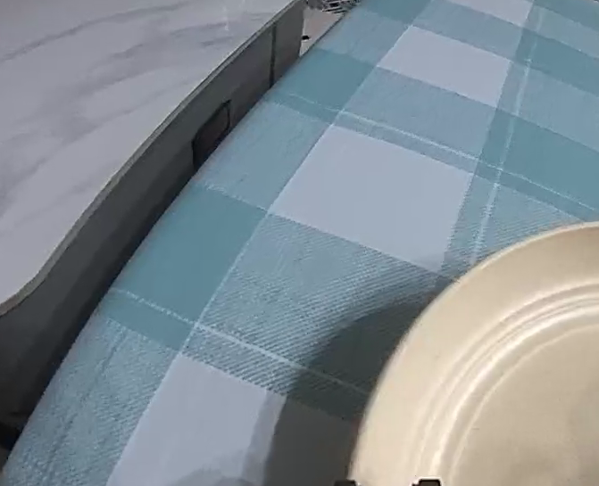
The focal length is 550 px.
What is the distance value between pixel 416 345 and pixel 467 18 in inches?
13.48

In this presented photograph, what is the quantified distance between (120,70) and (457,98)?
311mm

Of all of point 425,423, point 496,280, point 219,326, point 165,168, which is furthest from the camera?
point 165,168

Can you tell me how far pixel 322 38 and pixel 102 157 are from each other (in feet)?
0.582

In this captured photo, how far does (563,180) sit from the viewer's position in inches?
10.62

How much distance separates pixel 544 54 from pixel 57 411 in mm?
390

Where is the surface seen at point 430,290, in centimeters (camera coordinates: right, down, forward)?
(5.2, 1.8, 21.1)

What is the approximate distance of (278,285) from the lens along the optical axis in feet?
0.683

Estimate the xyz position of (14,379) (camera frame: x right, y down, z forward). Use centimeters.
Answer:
(-21.4, 8.8, 35.7)

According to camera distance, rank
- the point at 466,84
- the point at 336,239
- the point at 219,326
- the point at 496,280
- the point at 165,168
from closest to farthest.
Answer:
the point at 496,280 → the point at 219,326 → the point at 336,239 → the point at 466,84 → the point at 165,168

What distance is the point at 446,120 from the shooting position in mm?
293

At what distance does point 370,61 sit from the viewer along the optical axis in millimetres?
329

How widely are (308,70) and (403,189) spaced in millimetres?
111

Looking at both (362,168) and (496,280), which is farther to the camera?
(362,168)

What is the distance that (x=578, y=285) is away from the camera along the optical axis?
16.1cm

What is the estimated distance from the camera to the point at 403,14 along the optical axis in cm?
38.5

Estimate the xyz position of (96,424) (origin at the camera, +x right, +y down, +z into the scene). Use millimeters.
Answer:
(-69, 57, 167)

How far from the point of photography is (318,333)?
19.5 centimetres

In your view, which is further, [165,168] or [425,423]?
[165,168]

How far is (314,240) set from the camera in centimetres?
22.5

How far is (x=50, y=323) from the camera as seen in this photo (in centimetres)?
35.2

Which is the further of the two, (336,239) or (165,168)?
(165,168)

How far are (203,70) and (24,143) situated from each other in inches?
6.52
